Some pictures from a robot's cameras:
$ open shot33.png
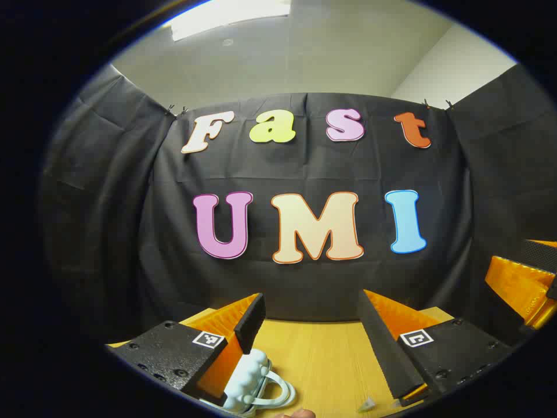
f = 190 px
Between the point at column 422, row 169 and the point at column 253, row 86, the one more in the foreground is the point at column 422, row 169.
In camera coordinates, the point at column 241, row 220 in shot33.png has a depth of 27.5 in.
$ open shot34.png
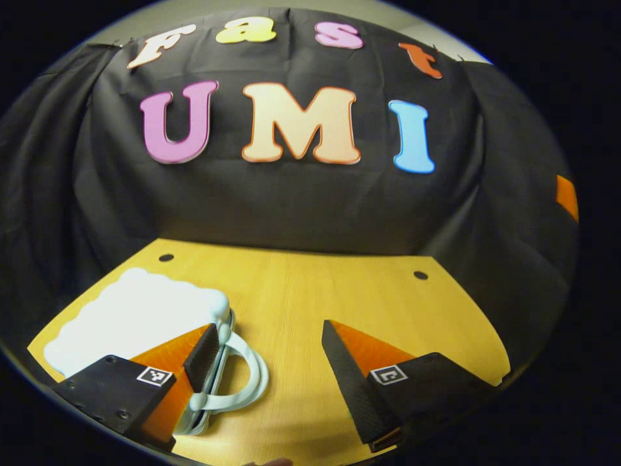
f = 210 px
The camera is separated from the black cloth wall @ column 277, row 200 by 23.7 in.
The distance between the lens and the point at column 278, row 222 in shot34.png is 25.1 in.
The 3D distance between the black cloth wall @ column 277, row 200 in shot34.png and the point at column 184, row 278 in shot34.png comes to 14.4 in.
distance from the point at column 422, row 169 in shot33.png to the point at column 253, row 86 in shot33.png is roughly 63.8 in
